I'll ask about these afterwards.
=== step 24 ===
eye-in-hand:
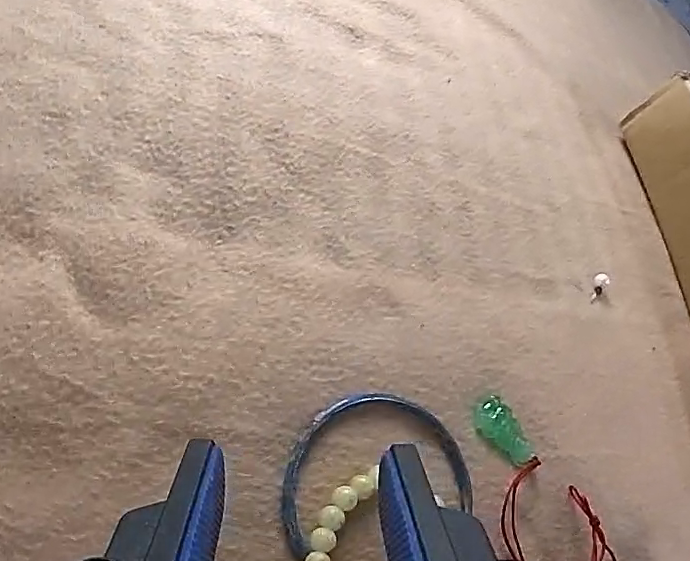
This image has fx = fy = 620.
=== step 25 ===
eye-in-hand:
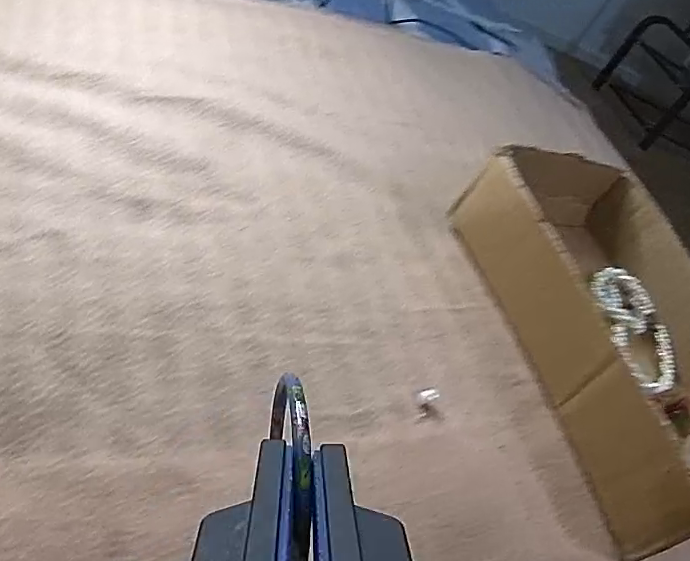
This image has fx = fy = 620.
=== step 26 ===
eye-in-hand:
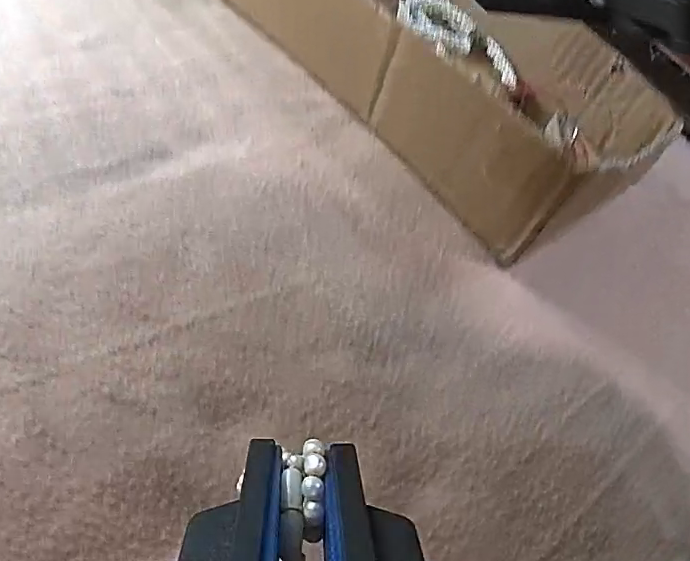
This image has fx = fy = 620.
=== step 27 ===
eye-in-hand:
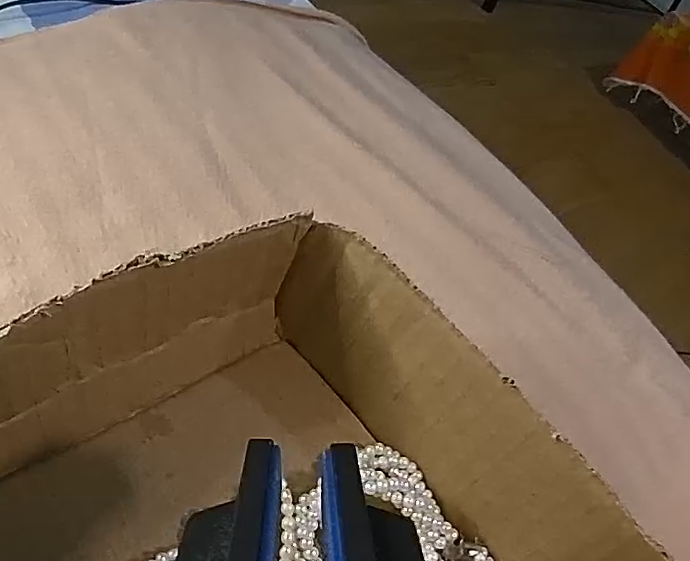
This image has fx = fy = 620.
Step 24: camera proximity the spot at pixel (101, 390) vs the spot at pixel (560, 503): spot at pixel (101, 390)
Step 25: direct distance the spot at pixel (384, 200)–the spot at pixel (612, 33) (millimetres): 2222
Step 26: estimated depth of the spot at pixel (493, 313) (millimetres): 263
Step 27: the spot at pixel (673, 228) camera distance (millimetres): 1144
